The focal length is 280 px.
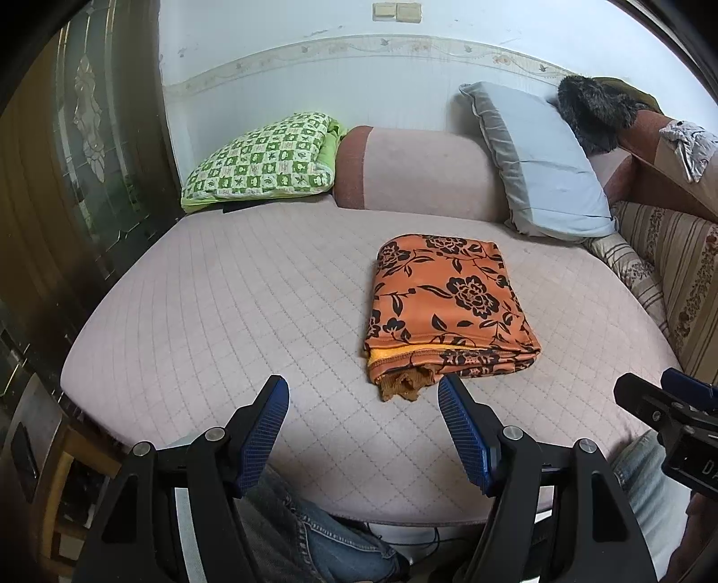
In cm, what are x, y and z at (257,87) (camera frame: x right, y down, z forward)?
(-38.9, -77.0, 75.3)

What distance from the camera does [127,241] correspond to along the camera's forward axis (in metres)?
0.810

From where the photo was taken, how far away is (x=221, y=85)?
0.736 metres

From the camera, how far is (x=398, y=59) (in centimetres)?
66.3

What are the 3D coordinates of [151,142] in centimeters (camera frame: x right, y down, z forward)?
(-88.7, -63.9, 76.5)

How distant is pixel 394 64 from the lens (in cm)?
67.6

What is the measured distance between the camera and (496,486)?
6.3 centimetres

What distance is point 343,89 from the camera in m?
0.757

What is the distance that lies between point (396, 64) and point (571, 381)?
98.7cm

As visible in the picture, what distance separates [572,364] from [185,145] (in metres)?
1.451

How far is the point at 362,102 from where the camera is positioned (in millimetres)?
787

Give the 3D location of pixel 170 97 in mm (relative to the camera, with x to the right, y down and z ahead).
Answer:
(-805, -832, 712)

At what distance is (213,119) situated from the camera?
2.744 ft

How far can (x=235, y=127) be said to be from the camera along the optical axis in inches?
34.10

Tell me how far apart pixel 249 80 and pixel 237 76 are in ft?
0.207
